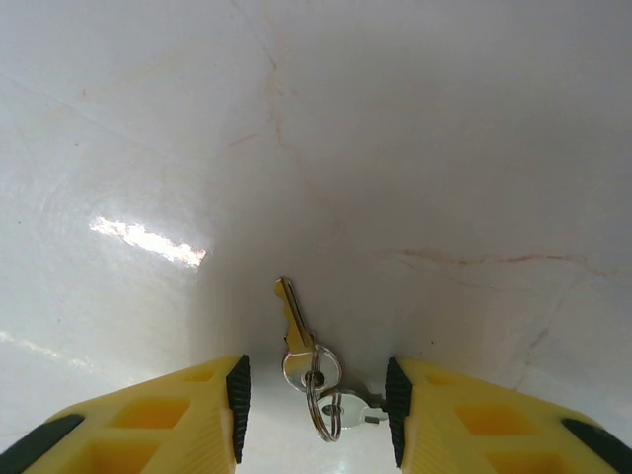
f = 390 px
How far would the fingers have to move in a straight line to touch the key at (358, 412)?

1.5 centimetres

